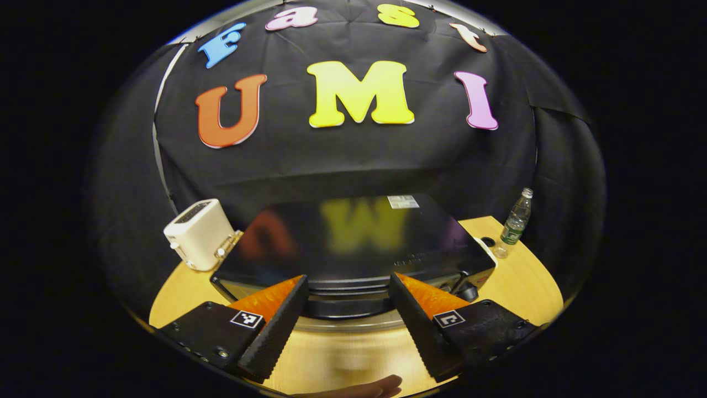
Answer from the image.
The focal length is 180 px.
**Question:** Camera-to-spot at (437, 267) range?
**Answer:** approximately 140 mm

**Question:** How far from the camera would you say the spot at (405, 142) is?
**Answer:** approximately 486 mm

**Question:** From the camera's point of view, is the spot at (332, 291) or the spot at (421, 144) farther away?
**Answer:** the spot at (421, 144)

**Question:** Which is farther from the spot the photo was taken from, the spot at (454, 308) or the spot at (445, 126)?
**Answer:** the spot at (445, 126)

**Question:** The spot at (447, 314) — depth?
**Answer:** approximately 63 mm

**Question:** Could you tell me how far apart the spot at (454, 308) and the spot at (405, 142) really are?
**Answer:** approximately 507 mm

**Question:** Compute the norm of the vector from the spot at (447, 314) to the spot at (445, 126).
**Answer:** approximately 585 mm

